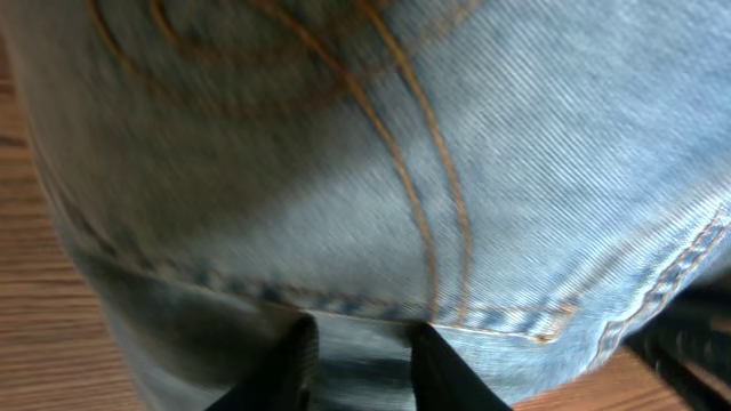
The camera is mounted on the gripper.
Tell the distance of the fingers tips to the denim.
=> 4.7 cm
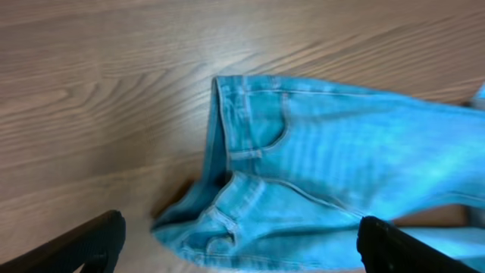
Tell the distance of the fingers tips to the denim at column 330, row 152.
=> 33.2 cm
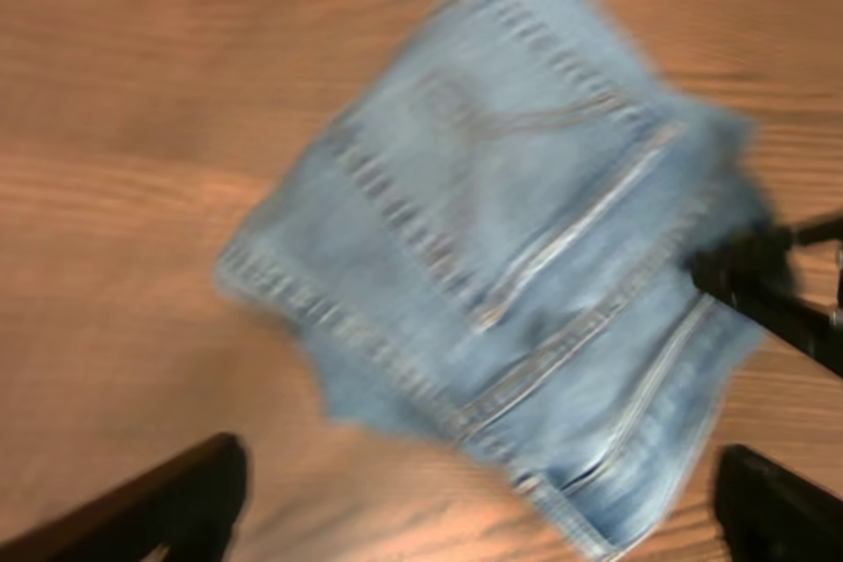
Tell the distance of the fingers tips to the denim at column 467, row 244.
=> 18.9 cm
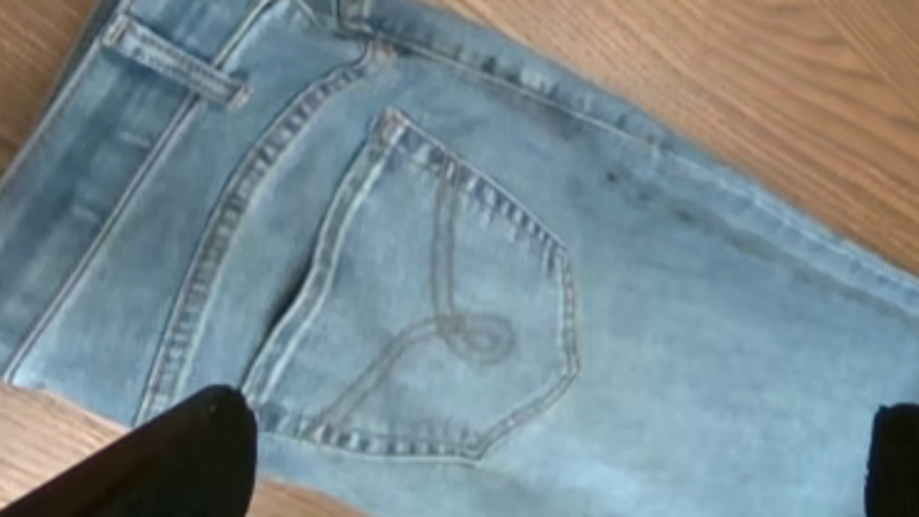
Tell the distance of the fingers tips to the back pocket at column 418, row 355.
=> 27.9 cm
